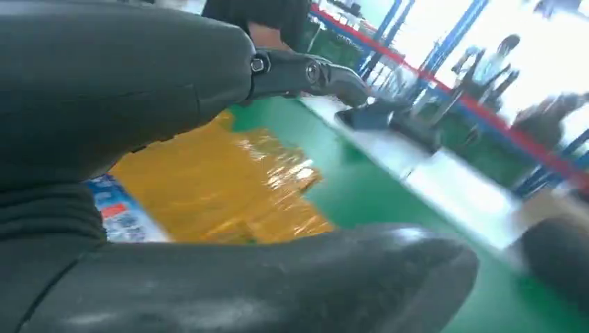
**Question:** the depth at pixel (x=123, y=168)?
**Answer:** approx. 33.0 centimeters

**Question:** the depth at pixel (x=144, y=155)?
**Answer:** approx. 36.3 centimeters

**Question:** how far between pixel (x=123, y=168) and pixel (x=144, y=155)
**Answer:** approx. 3.7 centimeters

